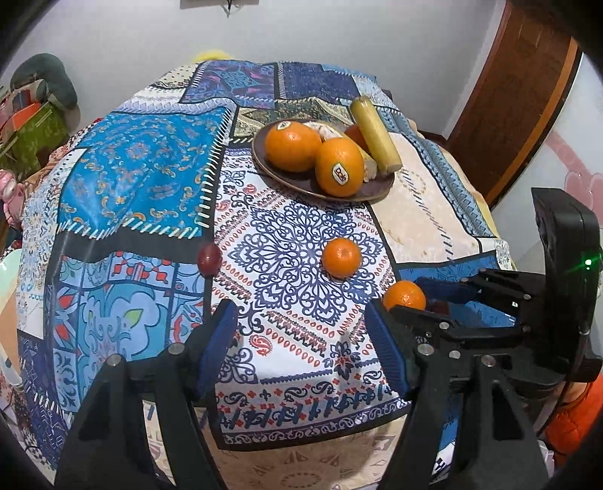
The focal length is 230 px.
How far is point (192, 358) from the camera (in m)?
0.07
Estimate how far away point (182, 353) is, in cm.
6.8
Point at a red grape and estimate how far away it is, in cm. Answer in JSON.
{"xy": [208, 257], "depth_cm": 17.7}
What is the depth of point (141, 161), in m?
0.23
